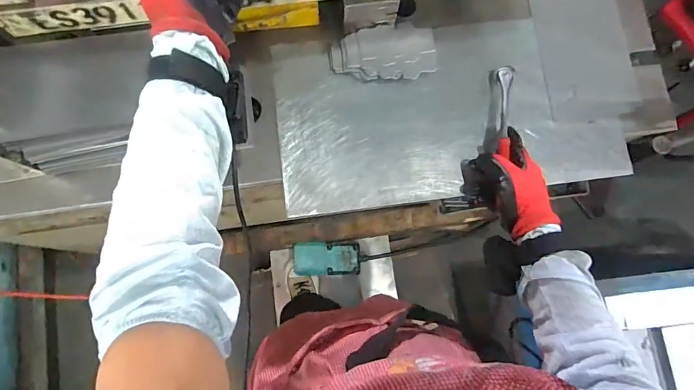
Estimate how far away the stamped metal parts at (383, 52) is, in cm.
62.4
